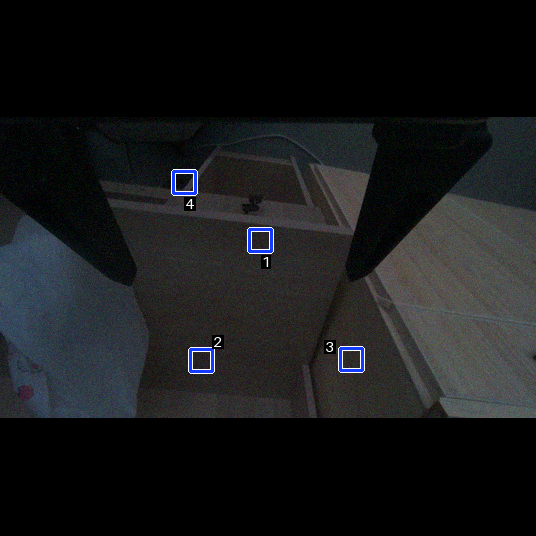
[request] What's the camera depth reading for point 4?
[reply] It's roughly 1.073 meters from the lens.
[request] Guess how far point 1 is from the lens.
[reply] Close to 0.429 meters.
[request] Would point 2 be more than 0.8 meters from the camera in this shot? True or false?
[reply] False.
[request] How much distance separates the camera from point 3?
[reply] The depth is 0.430 meters.
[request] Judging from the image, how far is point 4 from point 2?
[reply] Just about 0.731 meters.
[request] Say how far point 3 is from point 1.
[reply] Somewhere around 0.233 meters.
